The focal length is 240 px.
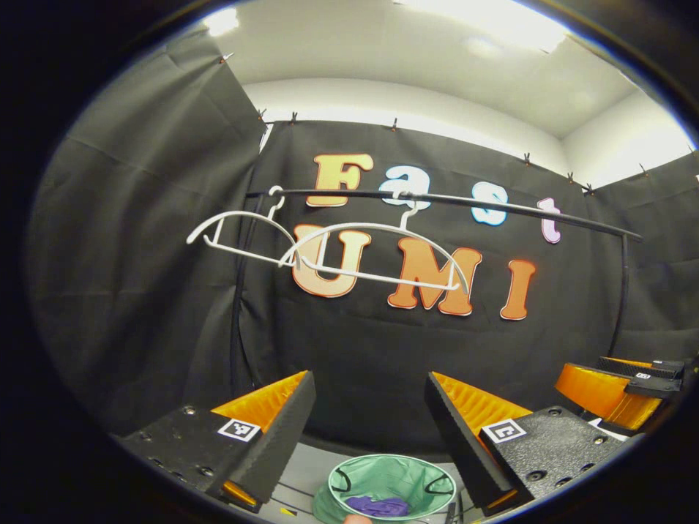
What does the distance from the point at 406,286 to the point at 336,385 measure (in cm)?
56.4

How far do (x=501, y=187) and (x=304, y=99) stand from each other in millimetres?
1365

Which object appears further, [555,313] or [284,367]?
[284,367]

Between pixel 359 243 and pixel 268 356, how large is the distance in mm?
718

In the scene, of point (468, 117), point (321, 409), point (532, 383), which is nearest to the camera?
point (532, 383)

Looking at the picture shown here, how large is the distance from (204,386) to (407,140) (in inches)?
59.52

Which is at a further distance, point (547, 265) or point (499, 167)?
point (499, 167)

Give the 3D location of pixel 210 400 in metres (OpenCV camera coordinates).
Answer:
(-0.590, 0.625, 0.664)

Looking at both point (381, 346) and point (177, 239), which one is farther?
point (381, 346)

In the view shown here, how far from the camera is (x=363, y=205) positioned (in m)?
0.93

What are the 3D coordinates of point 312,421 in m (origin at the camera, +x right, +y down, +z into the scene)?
(-0.200, 0.847, 0.858)

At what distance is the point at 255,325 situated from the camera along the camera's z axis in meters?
0.96

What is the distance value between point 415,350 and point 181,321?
89.5 cm

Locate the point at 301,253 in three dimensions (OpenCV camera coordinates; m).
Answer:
(-0.200, -0.039, 0.948)

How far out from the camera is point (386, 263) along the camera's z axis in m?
0.89

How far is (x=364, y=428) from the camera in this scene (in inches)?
32.36

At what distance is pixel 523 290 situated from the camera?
0.76m

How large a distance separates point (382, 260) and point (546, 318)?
2.494ft

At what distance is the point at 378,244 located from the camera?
35.70 inches

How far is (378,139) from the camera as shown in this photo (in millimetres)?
970

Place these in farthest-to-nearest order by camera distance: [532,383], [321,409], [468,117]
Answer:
[468,117], [321,409], [532,383]

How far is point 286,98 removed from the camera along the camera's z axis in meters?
1.19

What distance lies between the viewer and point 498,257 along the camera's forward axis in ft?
2.70
